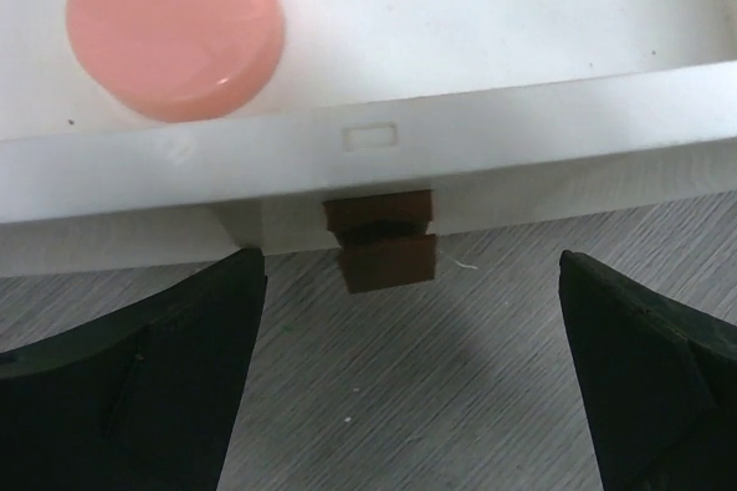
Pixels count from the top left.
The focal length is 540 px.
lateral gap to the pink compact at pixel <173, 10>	Left: 6.3 centimeters
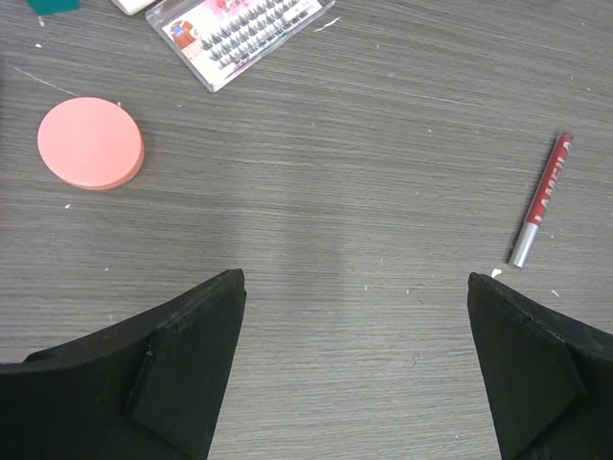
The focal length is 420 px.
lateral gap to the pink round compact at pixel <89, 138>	Left: 16.2 centimeters
